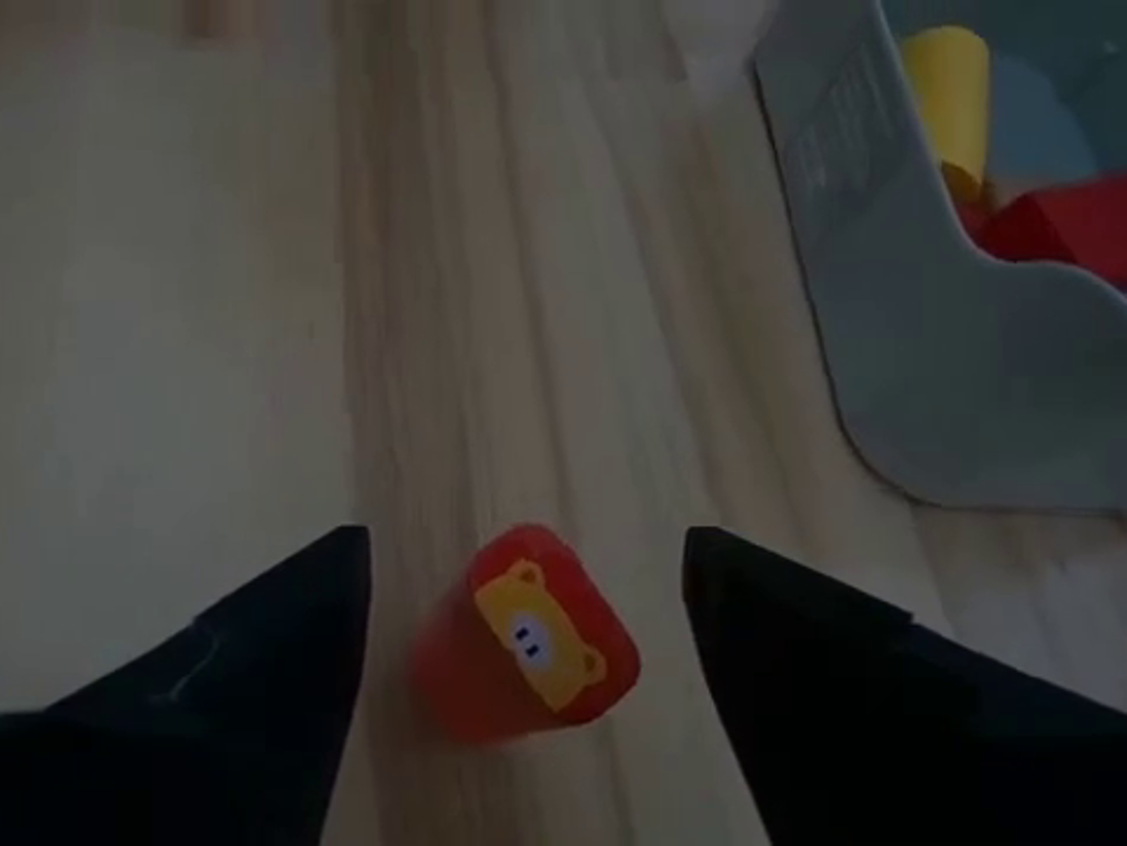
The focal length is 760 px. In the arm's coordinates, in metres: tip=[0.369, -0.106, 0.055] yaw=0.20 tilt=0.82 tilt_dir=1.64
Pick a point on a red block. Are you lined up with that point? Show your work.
Red block: at (1114, 224)
Going straight down, the gripper lands at: (533, 554)
Error right in the image ≈ 0.173 m
Error up in the image ≈ 0.109 m
Image right, in the arm's axes = (cos(yaw), sin(yaw)) = (cos(0.20), sin(0.20)) = (0.980, 0.199)
Image up, in the arm's axes = (-sin(yaw), cos(yaw)) = (-0.199, 0.980)
Move = error right × image right + error up × image up = 0.173 × (0.980, 0.199) + 0.109 × (-0.199, 0.980) = (0.148, 0.141) m
Goal = tip + move = (0.369, -0.106) + (0.148, 0.141) = (0.517, 0.035) m
Length of the move = √(0.148² + 0.141²) = 0.204 m
Lined up (within 0.02 m)? 0.204 ≥ 0.02, so no
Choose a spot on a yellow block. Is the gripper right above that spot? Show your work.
Yellow block: at (947, 55)
Going straight down, the gripper lands at: (533, 554)
Error right in the image ≈ 0.142 m
Error up in the image ≈ 0.170 m
Image right, in the arm's axes = (cos(yaw), sin(yaw)) = (cos(0.20), sin(0.20)) = (0.980, 0.199)
Image up, in the arm's axes = (-sin(yaw), cos(yaw)) = (-0.199, 0.980)
Move = error right × image right + error up × image up = 0.142 × (0.980, 0.199) + 0.170 × (-0.199, 0.980) = (0.105, 0.195) m
Goal = tip + move = (0.369, -0.106) + (0.105, 0.195) = (0.474, 0.089) m
Length of the move = √(0.105² + 0.195²) = 0.221 m
Lined up (within 0.02 m)? 0.221 ≥ 0.02, so no
